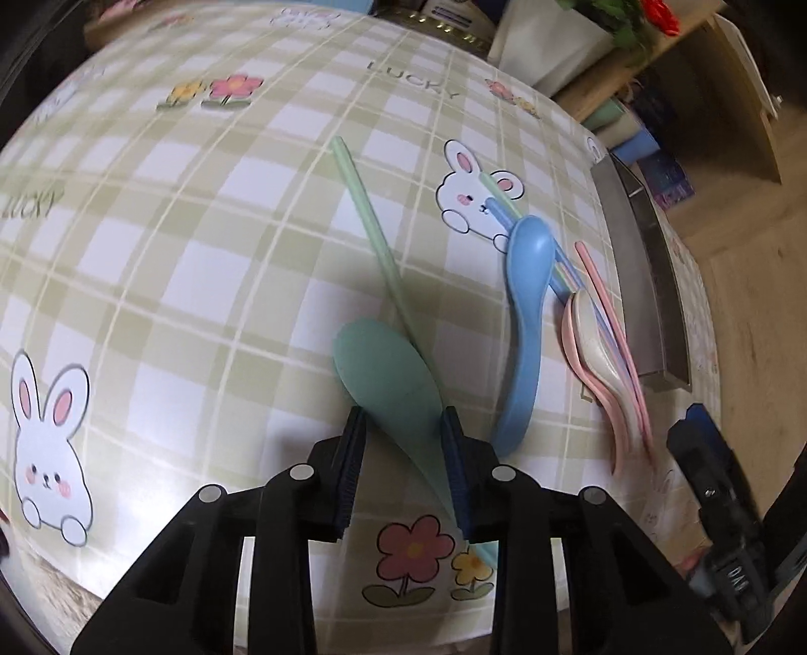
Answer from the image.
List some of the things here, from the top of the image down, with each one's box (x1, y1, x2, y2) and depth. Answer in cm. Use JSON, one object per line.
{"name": "red flower", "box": [485, 79, 515, 105], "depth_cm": 27.8}
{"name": "green chopstick", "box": [479, 171, 523, 220], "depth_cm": 19.8}
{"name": "blue spoon", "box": [491, 215, 555, 457], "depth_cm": 17.8}
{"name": "pink chopstick", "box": [575, 241, 656, 466], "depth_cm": 22.4}
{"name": "white spoon", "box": [571, 289, 642, 451], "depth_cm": 17.5}
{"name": "pink spoon", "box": [561, 294, 628, 478], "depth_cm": 17.4}
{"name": "red flower", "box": [377, 515, 455, 583], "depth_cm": 12.3}

